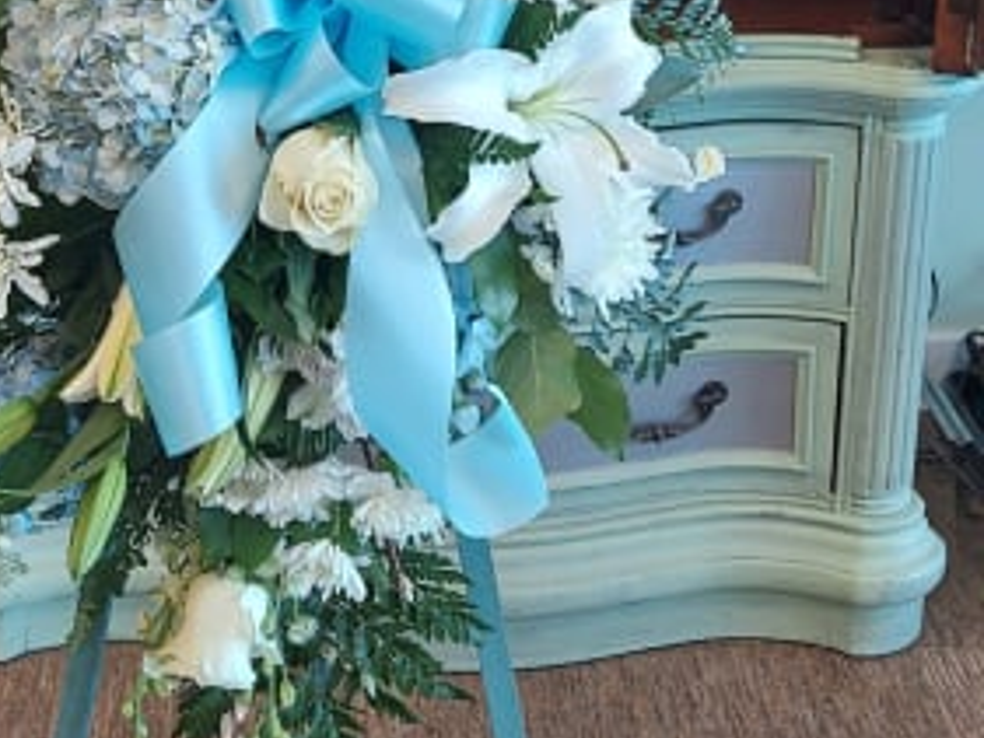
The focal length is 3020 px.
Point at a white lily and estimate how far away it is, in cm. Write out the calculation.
Pixel: (558, 138)
Edges: (442, 61), (646, 211)
Size in the image = √((646 − 442)² + (211 − 61)²) = 253 px
Actual size ≈ 14.5 cm
Distance = focal length × actual size ÷ size in the image = 3020 × 14.5 ÷ 253 = 173.1 cm
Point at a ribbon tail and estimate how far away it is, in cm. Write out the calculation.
Pixel: (425, 365)
Edges: (362, 127), (484, 536)
Size in the image = √((484 − 362)² + (536 − 127)²) = 427 px
Actual size ≈ 24.2 cm
Distance = focal length × actual size ÷ size in the image = 3020 × 24.2 ÷ 427 = 171.2 cm
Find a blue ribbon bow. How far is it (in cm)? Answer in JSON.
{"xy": [292, 75], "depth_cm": 170.5}
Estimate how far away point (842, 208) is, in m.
2.618
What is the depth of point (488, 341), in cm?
179.6
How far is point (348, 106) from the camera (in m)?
1.722
